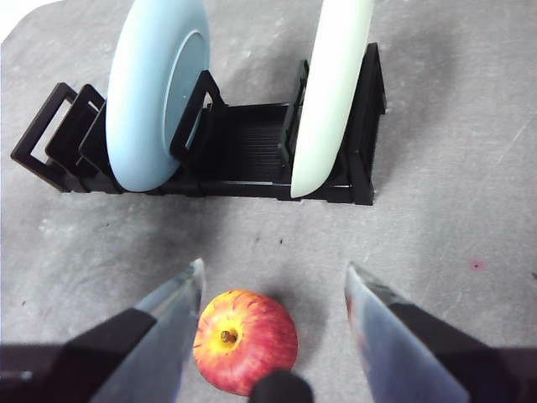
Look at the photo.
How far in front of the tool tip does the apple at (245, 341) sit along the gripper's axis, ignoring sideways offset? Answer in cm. 8.3 cm or so.
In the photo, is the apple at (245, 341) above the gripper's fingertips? No.
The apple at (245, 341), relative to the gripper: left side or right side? I'm going with left.
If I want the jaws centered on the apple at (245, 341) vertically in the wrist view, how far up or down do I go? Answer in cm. Estimate: 10.3 cm down.
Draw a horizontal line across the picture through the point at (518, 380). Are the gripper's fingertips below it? No.
